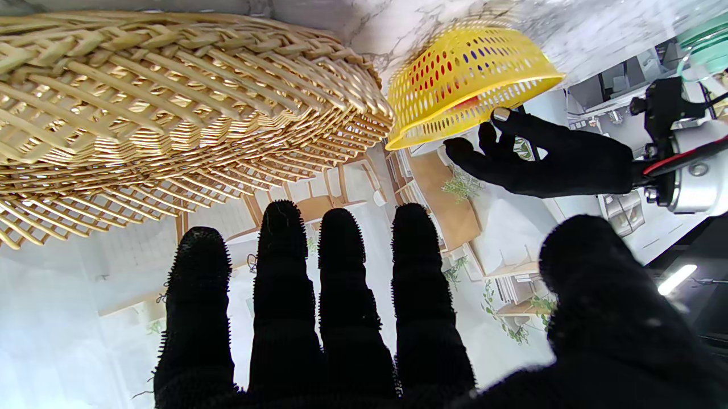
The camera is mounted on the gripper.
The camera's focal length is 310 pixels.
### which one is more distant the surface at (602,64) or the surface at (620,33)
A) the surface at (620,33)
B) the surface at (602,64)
B)

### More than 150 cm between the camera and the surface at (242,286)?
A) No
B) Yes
A)

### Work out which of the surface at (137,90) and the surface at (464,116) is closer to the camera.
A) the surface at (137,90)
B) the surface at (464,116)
A)

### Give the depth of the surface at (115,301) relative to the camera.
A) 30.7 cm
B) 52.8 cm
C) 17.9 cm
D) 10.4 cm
B)

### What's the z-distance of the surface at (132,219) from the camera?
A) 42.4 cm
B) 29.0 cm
B)

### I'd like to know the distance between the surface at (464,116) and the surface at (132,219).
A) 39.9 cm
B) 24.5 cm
A)

